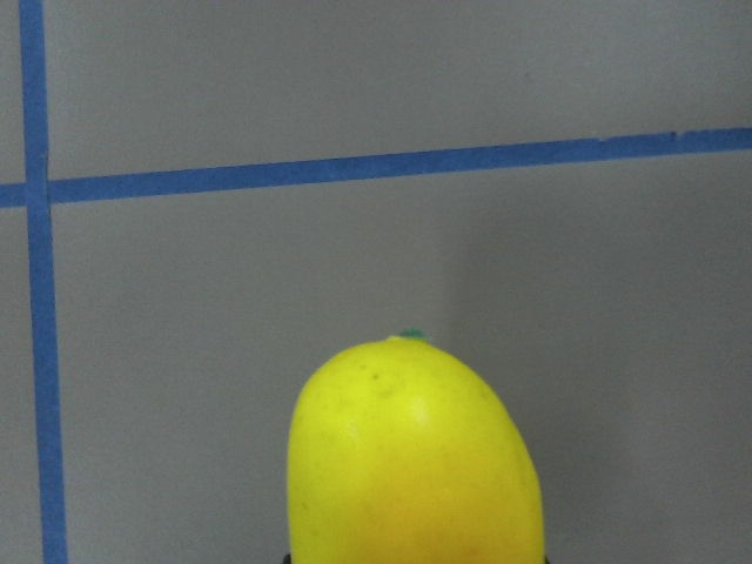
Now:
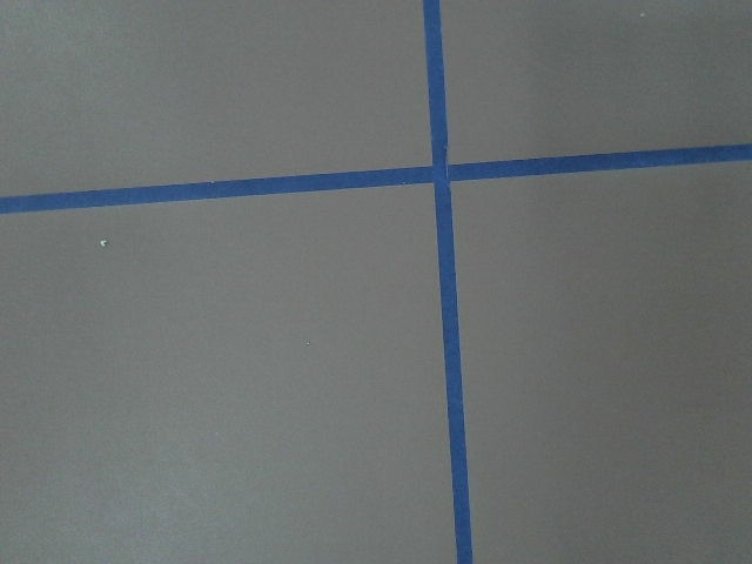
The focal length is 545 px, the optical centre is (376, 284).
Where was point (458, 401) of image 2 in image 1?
[60, 501]
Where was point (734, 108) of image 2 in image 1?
[417, 111]
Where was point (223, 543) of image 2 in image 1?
out of view
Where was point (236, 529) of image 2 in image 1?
out of view
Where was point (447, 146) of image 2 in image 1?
[47, 158]
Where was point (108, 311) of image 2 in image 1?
out of view
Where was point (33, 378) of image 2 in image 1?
out of view
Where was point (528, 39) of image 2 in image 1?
[151, 26]
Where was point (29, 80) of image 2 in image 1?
out of view
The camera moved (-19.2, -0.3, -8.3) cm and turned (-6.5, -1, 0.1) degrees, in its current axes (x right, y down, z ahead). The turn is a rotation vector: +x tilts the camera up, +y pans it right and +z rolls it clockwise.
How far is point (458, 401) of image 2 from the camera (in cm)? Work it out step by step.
In image 1: (60, 501)
Lens distortion: small
With the camera's turn undone = (60, 501) rotated by (6.5, 1, -0.1) degrees = (84, 431)
Shift in x = 84 - 458 = -374 px
Pixels from centre = 84 - 376 = -292 px
Depth = (focal length × move right - pixels from centre × move ahead) / shift = (545 × (-19.2) - (-292) × (-8.3)) / (-374) = (-10464 - 2423.6) / (-374) = -12887.6 / (-374) = 34.5 cm
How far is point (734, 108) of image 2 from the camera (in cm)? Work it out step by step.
In image 1: (417, 111)
Lens distortion: small
With the camera's turn undone = (417, 111) rotated by (6.5, 1, -0.1) degrees = (428, 40)
Shift in x = 428 - 734 = -306 px
Pixels from centre = 428 - 376 = 52 px
Depth = (focal length × move right - pixels from centre × move ahead) / shift = (545 × (-19.2) - 52 × (-8.3)) / (-306) = (-10464 - (-431.6)) / (-306) = -10032.4 / (-306) = 32.8 cm
